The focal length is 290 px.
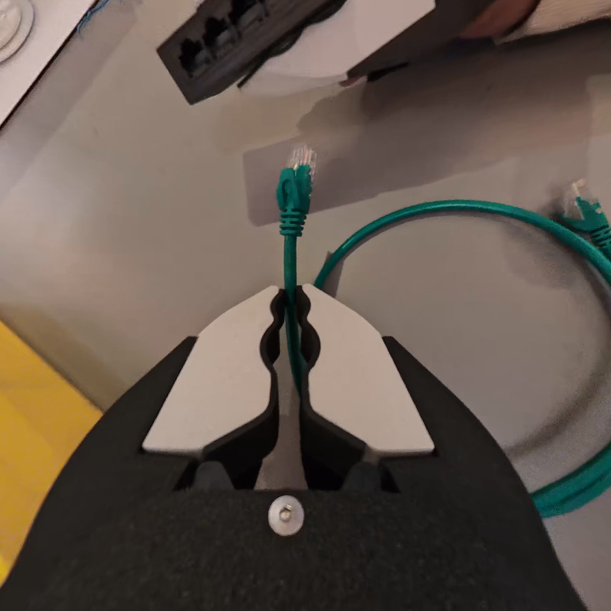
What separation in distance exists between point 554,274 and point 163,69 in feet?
1.080

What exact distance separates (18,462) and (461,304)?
0.234m

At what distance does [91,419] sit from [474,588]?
220mm

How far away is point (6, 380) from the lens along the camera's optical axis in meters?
0.167

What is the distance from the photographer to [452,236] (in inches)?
7.19

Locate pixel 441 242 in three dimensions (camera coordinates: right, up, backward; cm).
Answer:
(8.2, 3.8, -18.3)

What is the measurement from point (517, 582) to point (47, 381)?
25.7 centimetres

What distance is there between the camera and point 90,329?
217 mm

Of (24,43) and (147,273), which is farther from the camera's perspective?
(24,43)

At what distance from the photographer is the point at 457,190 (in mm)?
187

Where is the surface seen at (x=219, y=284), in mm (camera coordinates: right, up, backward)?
(-61, 14, -204)

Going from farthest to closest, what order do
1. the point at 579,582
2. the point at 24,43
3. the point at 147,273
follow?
the point at 24,43
the point at 147,273
the point at 579,582

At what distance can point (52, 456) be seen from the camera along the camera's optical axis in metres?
0.139

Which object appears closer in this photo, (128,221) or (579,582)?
(579,582)

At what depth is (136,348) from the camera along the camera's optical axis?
0.678ft

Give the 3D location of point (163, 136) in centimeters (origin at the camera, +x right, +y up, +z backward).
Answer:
(-11.7, 13.8, -23.8)

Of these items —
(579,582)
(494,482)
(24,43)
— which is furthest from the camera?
(24,43)

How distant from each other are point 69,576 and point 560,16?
0.286m

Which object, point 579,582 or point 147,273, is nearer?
point 579,582

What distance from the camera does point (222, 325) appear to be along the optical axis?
0.098 metres

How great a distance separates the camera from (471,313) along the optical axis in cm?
17.3

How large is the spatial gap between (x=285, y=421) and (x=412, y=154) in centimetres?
18.9

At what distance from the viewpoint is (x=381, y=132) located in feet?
0.669
